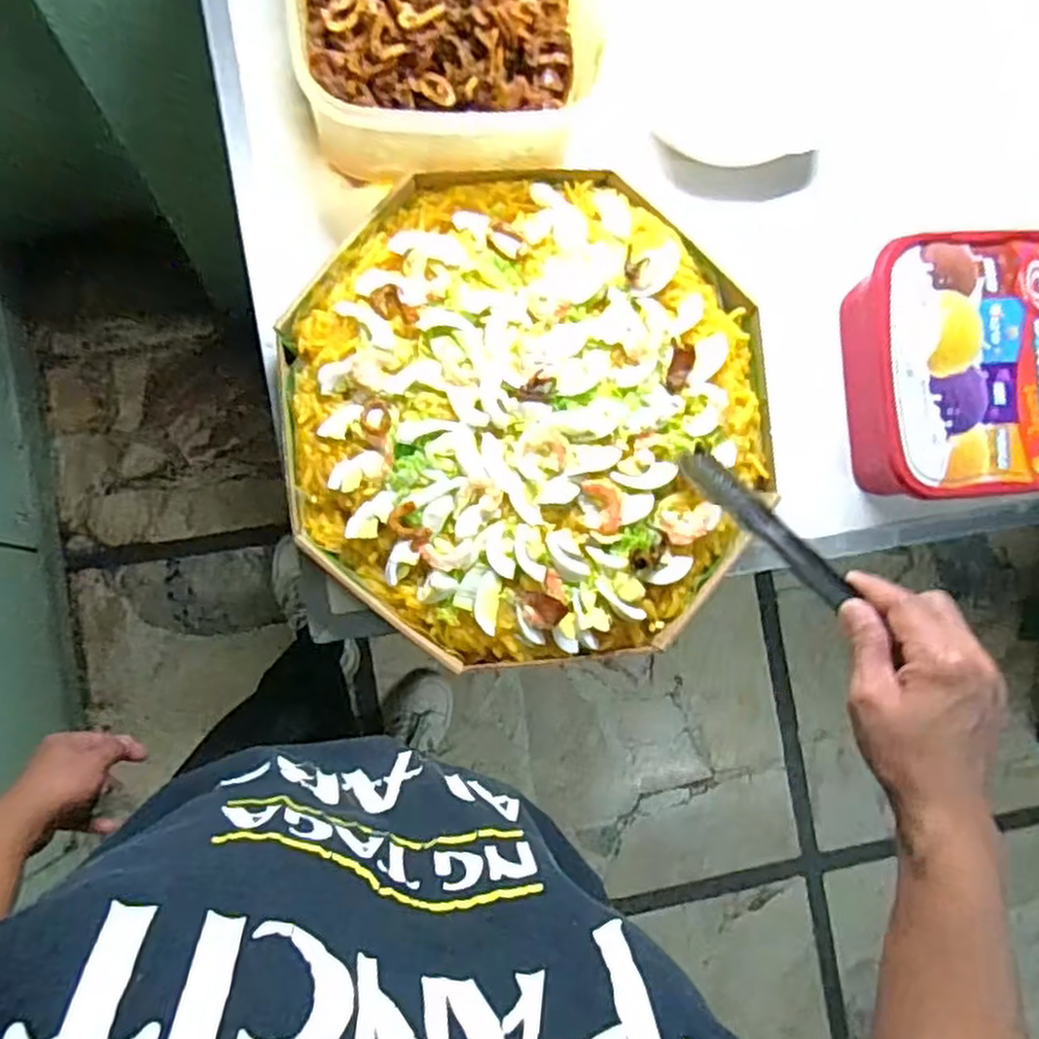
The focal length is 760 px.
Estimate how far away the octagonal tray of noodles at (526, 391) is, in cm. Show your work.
Edges: (526, 169), (526, 666)
Actual size: about 35.9 cm
Size in pixels = 666 - 169 = 497 px
Distance from the camera = focal length * actual size / size in pixels = 760 * 35.9 / 497 = 54.9 cm
